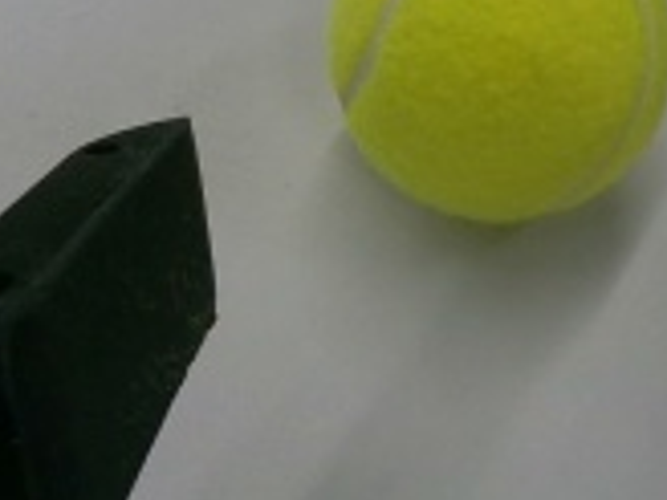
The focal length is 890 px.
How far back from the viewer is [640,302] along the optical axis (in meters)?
0.179

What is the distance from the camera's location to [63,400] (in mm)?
78

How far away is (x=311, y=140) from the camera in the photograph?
19.9 cm

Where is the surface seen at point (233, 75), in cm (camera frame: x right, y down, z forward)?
(-2.2, -4.0, 20.8)

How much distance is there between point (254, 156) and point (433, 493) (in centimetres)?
8.2

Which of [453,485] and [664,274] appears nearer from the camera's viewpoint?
[453,485]

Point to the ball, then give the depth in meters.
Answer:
[510,46], 0.140 meters

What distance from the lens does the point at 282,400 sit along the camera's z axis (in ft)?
0.549

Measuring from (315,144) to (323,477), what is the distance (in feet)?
0.244

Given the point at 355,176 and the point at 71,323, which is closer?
the point at 71,323

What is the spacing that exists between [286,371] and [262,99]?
0.067 m

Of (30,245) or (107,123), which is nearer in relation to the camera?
(30,245)

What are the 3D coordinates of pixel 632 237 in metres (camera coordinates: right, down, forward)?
(0.066, -0.003, 0.187)

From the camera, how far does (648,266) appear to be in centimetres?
18.3

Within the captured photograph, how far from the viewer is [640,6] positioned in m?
0.146

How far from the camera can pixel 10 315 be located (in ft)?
0.241

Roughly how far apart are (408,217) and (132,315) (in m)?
0.106

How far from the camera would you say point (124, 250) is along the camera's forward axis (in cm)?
8.8
